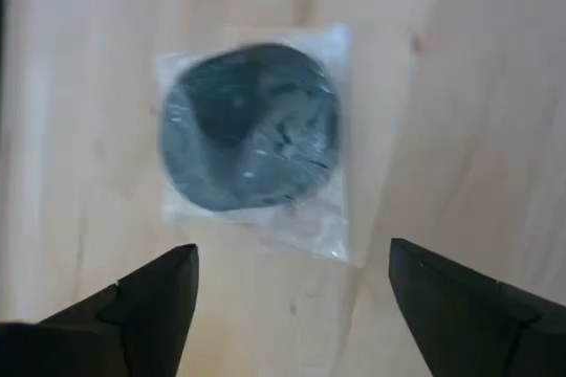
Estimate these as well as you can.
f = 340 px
**Question:** How far forward along the approach axis does the round dark disc sit relative to the gripper's fingertips, in cm? Number only.
**Answer:** 7

**Question:** Tell me the horizontal and vertical moves to align the end effector with the round dark disc. Report lengths in cm.
**Answer:** left: 2, then up: 2

